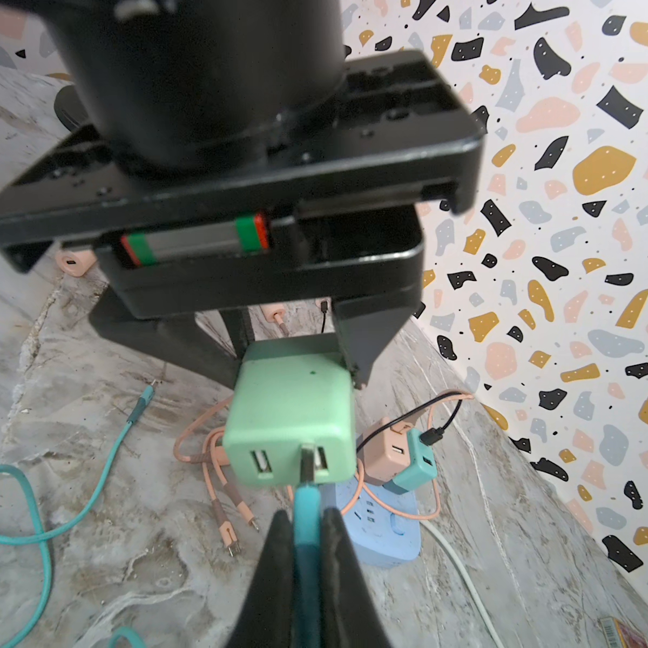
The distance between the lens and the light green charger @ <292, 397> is 11.7 centimetres.
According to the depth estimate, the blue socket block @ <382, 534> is 30.7 centimetres from the camera.
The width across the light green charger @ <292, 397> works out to 3.9 centimetres.
